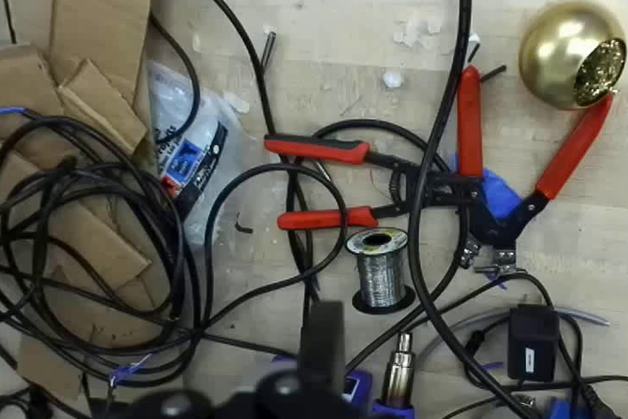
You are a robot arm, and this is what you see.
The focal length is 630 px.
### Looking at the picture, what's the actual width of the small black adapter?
About 40mm.

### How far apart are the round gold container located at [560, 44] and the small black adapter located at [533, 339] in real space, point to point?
About 222mm.

